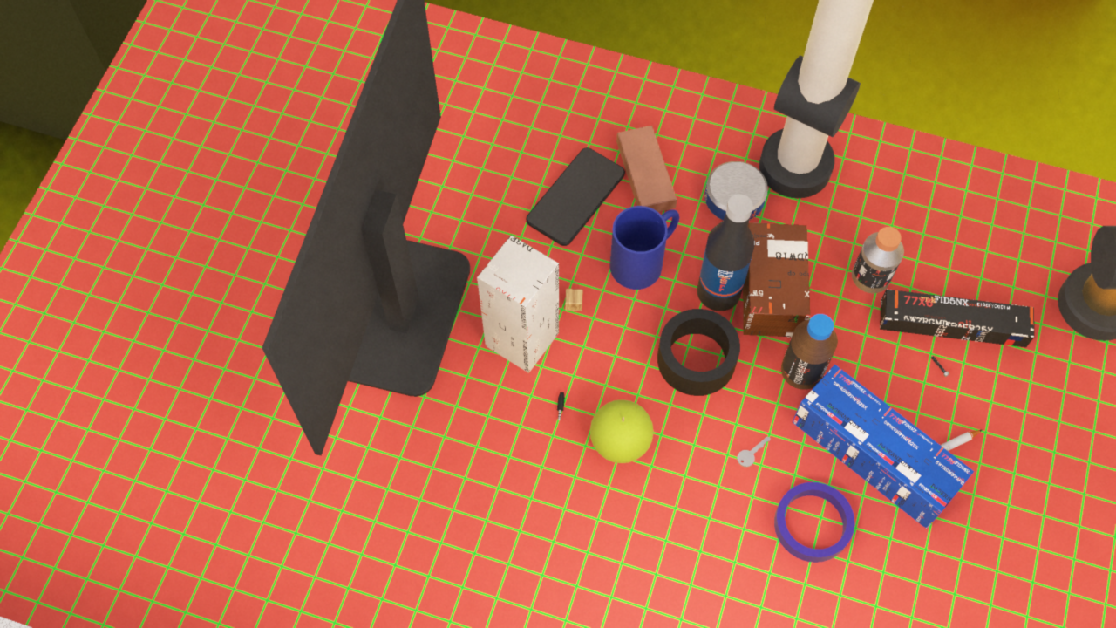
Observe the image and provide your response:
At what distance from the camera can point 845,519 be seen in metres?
1.612

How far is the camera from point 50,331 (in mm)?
1745

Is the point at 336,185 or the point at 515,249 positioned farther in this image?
the point at 515,249

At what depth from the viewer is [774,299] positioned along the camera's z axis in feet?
5.544

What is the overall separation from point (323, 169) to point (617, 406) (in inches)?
22.50

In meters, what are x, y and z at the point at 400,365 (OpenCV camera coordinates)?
(-0.208, 0.067, 1.712)

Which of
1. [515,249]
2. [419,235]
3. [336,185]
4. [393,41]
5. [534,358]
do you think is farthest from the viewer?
[419,235]

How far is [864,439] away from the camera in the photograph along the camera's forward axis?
5.249ft

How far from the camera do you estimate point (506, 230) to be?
1812mm

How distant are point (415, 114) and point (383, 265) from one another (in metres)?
0.202

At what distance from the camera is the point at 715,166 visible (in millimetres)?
1858

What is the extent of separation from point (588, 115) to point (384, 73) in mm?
507

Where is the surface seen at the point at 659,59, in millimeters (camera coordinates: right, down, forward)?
(223, -557, 2844)

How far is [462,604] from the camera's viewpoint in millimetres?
1584

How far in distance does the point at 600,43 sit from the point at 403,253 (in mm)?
1388

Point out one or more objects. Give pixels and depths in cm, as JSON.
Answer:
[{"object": "key", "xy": [749, 454], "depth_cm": 166.4}, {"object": "block", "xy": [646, 168], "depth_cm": 182.6}]

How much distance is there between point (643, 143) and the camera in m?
1.844

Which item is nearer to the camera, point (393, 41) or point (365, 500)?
point (393, 41)
